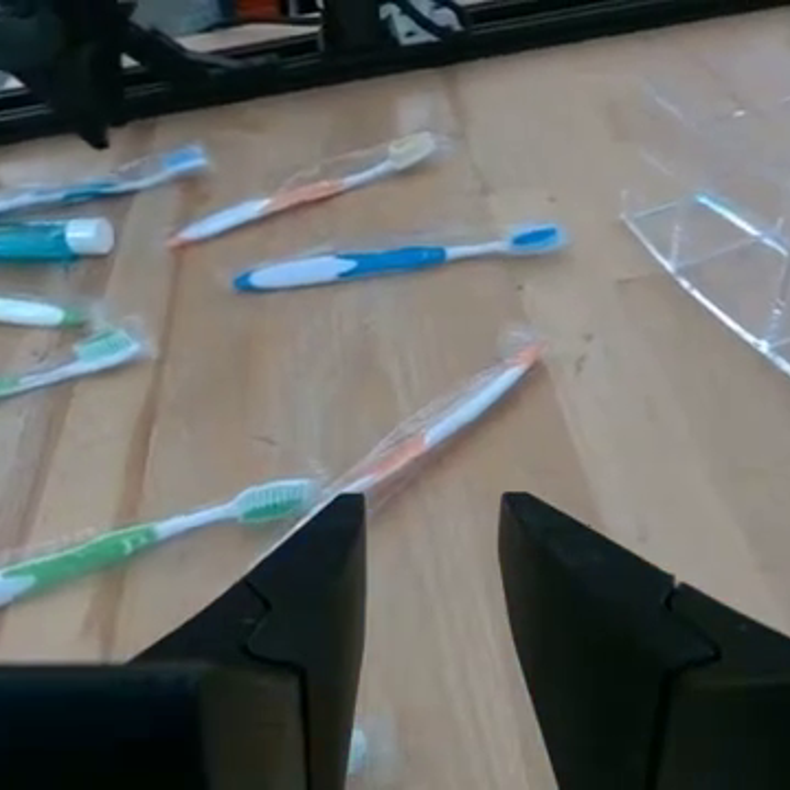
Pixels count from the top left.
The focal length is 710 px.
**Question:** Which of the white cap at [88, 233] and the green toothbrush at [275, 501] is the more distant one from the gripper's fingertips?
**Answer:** white cap

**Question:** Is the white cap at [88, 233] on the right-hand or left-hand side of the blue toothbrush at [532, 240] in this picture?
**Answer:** left

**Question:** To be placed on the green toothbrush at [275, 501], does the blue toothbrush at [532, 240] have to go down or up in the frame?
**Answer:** down

